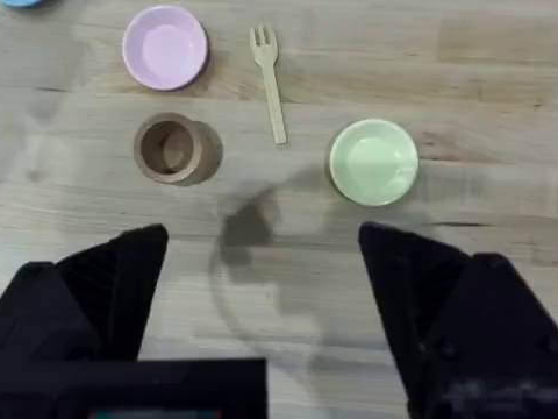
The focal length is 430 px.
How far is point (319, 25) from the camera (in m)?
0.400
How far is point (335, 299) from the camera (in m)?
0.398
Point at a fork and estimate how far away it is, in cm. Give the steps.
Location: (263, 41)
Opposite edges: (259, 25), (286, 135)
Apparent size = sqrt((286 - 259)^2 + (135 - 25)^2) = 113 px
Actual size: about 10.7 cm
Depth = focal length * actual size / apparent size = 430 * 10.7 / 113 = 40.7 cm
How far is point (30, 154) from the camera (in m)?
0.410
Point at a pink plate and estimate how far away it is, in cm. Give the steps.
Location: (165, 40)
Opposite edges: (122, 48), (207, 48)
Apparent size = 207 - 122 = 85 px
Actual size: about 7.8 cm
Depth = focal length * actual size / apparent size = 430 * 7.8 / 85 = 39.5 cm
